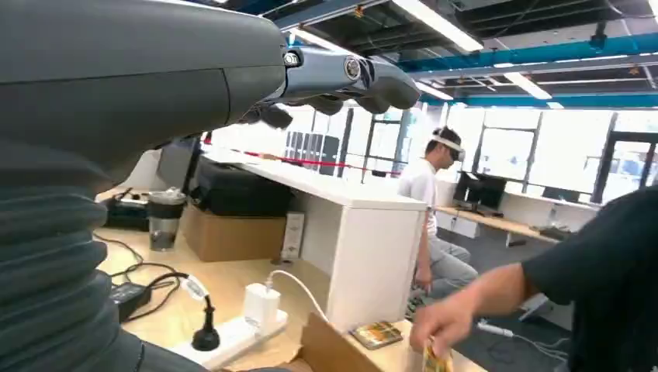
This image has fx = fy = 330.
* **farther one between the spot at pixel (372, 236) and the spot at pixel (192, 175):** the spot at pixel (192, 175)
* **the spot at pixel (511, 201) vs the spot at pixel (354, 299) closest:** the spot at pixel (354, 299)
* **the spot at pixel (454, 219) depth:** 2.665 metres
